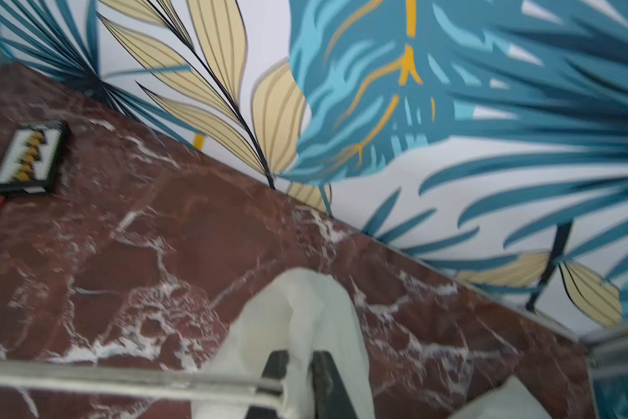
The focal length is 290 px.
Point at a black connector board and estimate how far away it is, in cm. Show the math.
Location: (27, 170)
Edge pixels: (6, 152), (58, 166)
Size in pixels = sqrt((58 - 6)^2 + (166 - 152)^2) = 54 px
Real size ≈ 7.8 cm
Distance from the camera = focal length * real size / size in pixels = 290 * 7.8 / 54 = 41.9 cm
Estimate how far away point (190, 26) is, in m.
0.37
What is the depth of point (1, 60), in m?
0.59
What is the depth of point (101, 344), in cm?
31.9
